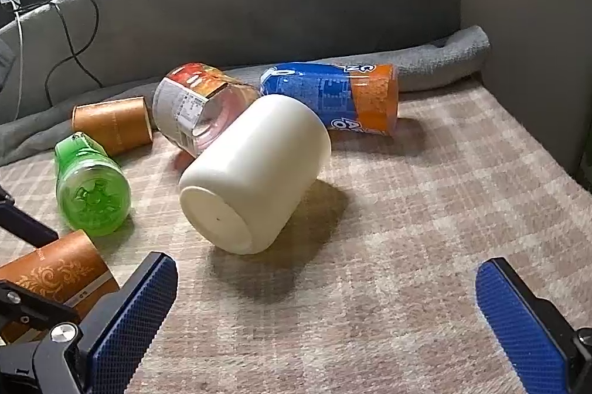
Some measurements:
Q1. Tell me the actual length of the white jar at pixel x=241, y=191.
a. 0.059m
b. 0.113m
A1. b. 0.113m

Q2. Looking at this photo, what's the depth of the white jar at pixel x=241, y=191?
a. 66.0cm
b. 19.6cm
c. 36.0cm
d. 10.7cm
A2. b. 19.6cm

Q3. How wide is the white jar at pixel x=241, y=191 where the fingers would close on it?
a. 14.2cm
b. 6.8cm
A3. b. 6.8cm

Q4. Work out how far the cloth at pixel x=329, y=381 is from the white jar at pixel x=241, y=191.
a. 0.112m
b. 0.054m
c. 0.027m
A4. a. 0.112m

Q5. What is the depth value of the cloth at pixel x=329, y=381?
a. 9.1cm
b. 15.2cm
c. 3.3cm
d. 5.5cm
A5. b. 15.2cm

